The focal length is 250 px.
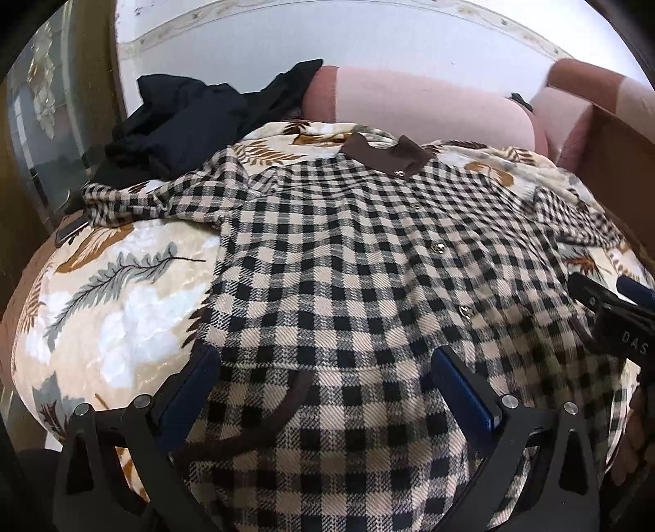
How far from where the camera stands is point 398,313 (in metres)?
0.18

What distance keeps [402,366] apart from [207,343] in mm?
129

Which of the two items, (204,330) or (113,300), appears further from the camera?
(113,300)

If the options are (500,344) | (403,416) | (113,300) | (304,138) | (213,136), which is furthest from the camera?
(304,138)

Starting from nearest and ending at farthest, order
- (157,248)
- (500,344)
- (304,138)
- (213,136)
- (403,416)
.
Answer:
(403,416)
(500,344)
(157,248)
(213,136)
(304,138)

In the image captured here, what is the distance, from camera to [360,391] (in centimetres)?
14.2

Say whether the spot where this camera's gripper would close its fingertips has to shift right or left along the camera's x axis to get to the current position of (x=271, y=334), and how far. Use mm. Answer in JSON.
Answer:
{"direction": "left", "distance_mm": 36}

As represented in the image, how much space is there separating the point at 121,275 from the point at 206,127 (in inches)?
13.87

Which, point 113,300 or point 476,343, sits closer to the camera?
point 476,343

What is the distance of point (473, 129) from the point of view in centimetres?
52.2

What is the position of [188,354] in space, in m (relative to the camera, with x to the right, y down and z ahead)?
(-0.100, 0.059, 0.157)

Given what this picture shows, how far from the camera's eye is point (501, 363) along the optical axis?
5.37 inches

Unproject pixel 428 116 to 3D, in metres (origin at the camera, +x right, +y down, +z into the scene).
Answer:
(0.268, -0.413, 0.528)

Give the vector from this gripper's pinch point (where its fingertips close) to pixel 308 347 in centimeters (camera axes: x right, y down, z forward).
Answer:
(-1.1, 1.3, 2.5)

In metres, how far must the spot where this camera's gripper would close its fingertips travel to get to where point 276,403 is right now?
0.05

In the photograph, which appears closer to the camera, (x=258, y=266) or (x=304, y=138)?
(x=258, y=266)

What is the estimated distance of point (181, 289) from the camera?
0.654 ft

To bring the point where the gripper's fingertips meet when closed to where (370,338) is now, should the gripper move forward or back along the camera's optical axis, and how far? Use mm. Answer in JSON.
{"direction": "forward", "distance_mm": 42}

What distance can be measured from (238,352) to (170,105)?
1.897ft

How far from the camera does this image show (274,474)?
104 mm

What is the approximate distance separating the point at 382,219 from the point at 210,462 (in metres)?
0.27

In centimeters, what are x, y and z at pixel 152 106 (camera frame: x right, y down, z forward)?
(-39.0, -37.5, 36.8)

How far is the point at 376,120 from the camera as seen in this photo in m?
0.55

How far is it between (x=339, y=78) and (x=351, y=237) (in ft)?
1.86

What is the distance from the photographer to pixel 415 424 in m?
0.12

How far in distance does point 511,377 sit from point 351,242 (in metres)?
0.18

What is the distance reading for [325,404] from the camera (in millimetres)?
134
